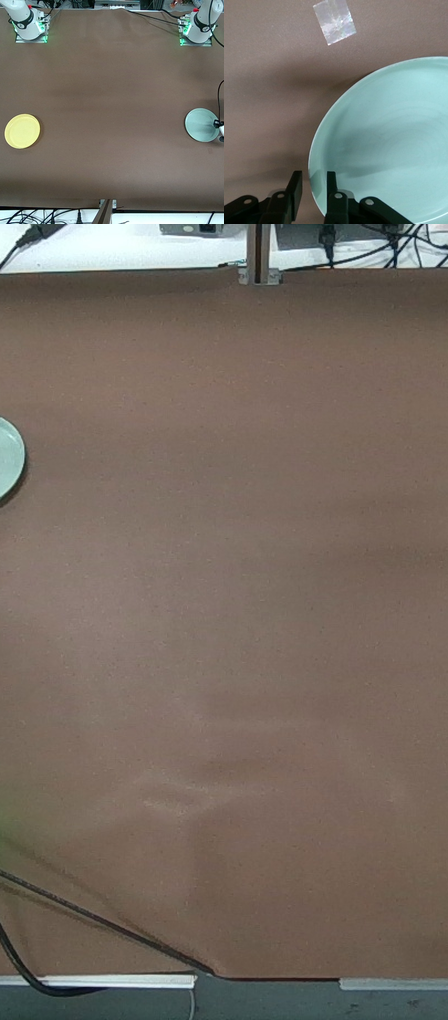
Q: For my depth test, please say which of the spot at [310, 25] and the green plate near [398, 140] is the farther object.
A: green plate near [398, 140]
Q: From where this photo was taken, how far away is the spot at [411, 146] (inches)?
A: 6.6
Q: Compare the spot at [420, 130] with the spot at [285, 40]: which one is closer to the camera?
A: spot at [285, 40]
